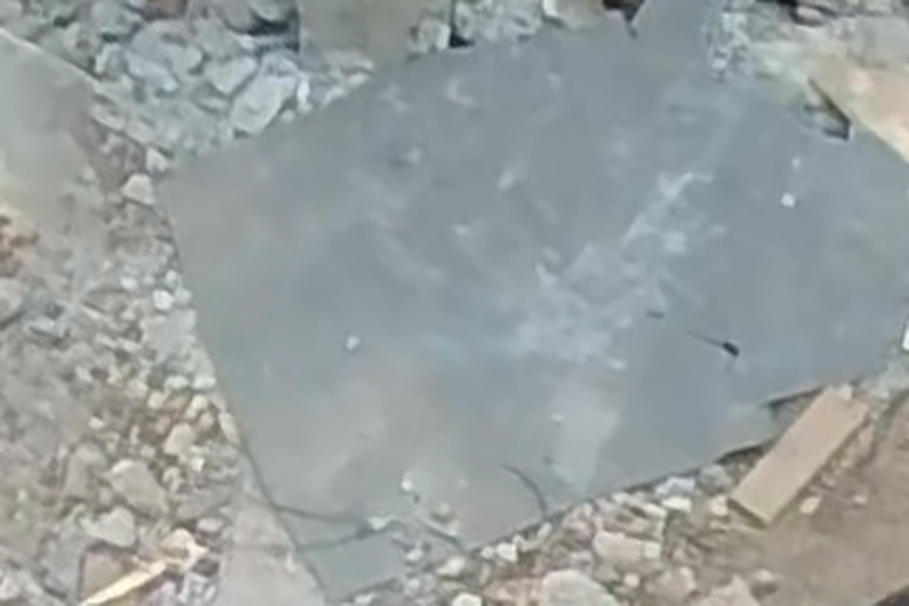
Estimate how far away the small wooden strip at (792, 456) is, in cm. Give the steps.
Endpoints: (854, 393), (746, 515)
Real span ≈ 8.5 cm
Span in the image = √((854 - 746)² + (515 - 393)²) = 163 px
Focal length ≈ 1630 px
Depth = focal length × real span / span in the image = 1630 × 8.5 / 163 = 85.0 cm
